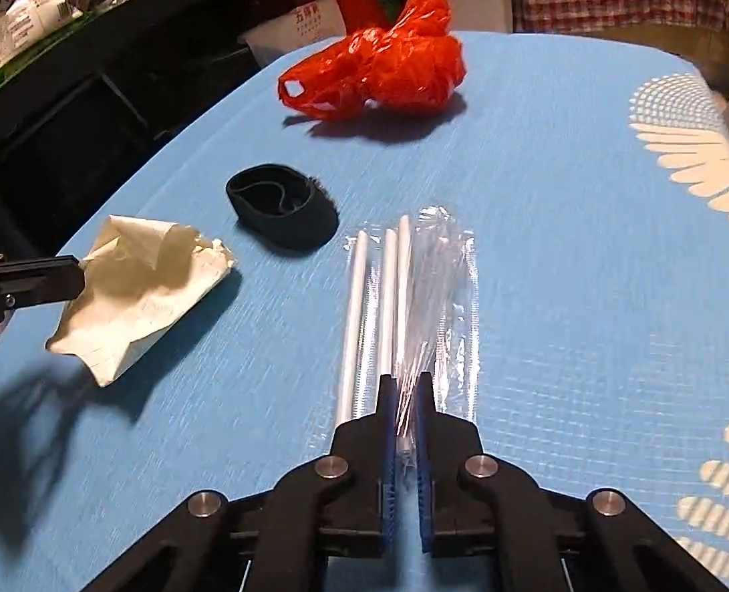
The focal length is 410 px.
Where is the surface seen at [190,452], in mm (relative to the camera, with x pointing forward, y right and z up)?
(147, -71, -63)

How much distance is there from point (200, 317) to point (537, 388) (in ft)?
0.51

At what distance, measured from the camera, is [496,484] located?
0.237ft

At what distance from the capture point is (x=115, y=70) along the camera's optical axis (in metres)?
0.42

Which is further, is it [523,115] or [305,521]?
[523,115]

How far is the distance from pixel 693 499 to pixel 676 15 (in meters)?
1.12

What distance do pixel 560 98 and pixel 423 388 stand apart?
239 millimetres

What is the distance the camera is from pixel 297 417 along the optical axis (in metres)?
0.15

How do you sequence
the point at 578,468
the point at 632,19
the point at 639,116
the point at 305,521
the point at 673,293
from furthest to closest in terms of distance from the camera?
the point at 632,19
the point at 639,116
the point at 673,293
the point at 578,468
the point at 305,521

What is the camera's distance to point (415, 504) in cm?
11.6

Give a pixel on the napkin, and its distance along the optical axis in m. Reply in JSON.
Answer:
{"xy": [143, 292], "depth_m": 0.170}

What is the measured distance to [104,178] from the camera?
1.502 feet

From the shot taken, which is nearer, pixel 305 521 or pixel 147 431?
pixel 305 521

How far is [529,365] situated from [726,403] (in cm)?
7.8

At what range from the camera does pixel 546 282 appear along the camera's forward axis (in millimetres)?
154

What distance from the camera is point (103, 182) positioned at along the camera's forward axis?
18.05 inches

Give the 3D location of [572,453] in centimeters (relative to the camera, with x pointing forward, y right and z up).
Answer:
(11.1, 6.5, -5.1)

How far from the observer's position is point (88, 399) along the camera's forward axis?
6.99 inches
